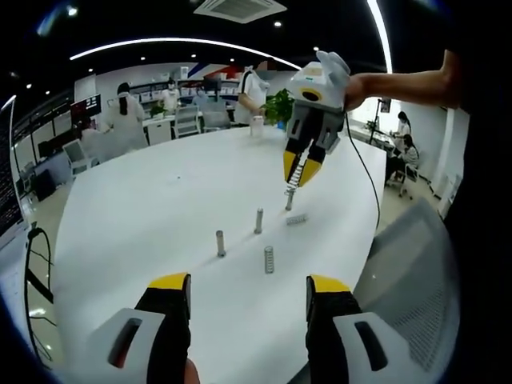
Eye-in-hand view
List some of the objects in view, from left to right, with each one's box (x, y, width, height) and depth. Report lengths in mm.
- white cabinet: [147, 121, 24, 25], 2454 mm
- green potted plant: [150, 101, 16, 17], 2812 mm
- gray chair: [173, 106, 28, 32], 2716 mm
- gray chair: [200, 102, 30, 30], 2169 mm
- black monitor: [202, 78, 20, 13], 3398 mm
- metal bolt: [216, 230, 10, 28], 262 mm
- metal bolt: [254, 208, 9, 26], 342 mm
- green potted plant: [264, 89, 30, 41], 771 mm

